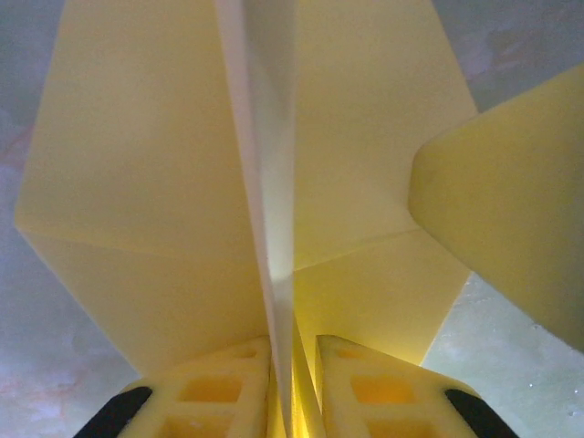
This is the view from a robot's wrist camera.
The point at (x=191, y=39) is how far from the camera in millimeters? Reply in plain English. The depth is 81 millimetres.
please estimate depth for the point at (x=248, y=196)
(in millimeters) Reply in plain English. About 91 millimetres from the camera.
the depth at the point at (x=373, y=86) in millimeters? Reply in plain English. 86 millimetres, roughly.
